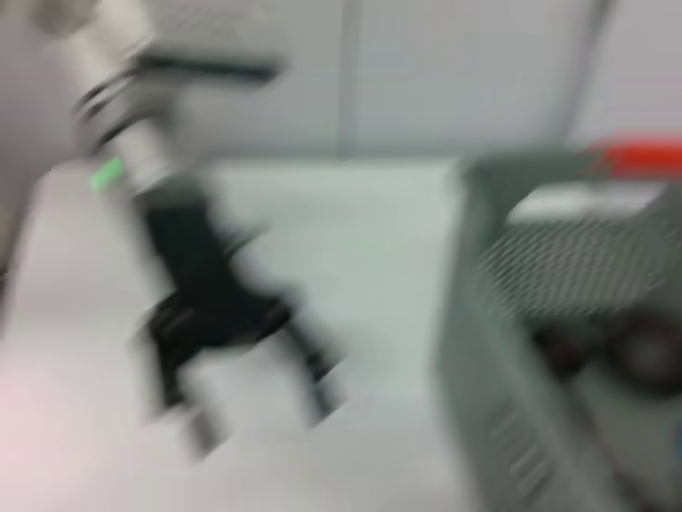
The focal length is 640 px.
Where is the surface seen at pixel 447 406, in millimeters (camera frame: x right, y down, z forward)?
(74, 109, 483)

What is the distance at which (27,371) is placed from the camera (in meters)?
0.48

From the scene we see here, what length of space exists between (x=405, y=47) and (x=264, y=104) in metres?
0.17

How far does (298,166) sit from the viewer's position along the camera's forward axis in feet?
2.33

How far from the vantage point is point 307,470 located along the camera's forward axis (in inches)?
17.17

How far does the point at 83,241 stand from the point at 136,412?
0.20 metres

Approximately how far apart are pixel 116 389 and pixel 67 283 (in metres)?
0.13

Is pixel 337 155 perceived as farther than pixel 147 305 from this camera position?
Yes

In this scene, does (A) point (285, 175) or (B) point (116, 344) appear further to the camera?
(A) point (285, 175)

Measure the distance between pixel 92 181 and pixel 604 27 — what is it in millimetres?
570

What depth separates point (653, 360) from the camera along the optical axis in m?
0.50

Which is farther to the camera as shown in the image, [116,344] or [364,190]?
[364,190]

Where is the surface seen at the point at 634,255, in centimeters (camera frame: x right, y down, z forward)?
(23.0, -0.4, 52.3)

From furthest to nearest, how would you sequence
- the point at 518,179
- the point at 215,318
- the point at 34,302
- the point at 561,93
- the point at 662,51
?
the point at 561,93
the point at 662,51
the point at 34,302
the point at 518,179
the point at 215,318

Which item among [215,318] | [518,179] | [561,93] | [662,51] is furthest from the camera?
[561,93]

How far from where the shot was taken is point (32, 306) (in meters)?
0.53

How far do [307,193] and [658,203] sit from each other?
13.07 inches

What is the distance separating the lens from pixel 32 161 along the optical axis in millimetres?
740

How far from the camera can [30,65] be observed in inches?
25.99

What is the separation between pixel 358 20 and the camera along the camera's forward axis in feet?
2.21

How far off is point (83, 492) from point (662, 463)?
1.289ft

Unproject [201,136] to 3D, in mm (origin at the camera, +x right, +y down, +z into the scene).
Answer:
(-168, -143, 746)

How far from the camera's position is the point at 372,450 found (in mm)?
450
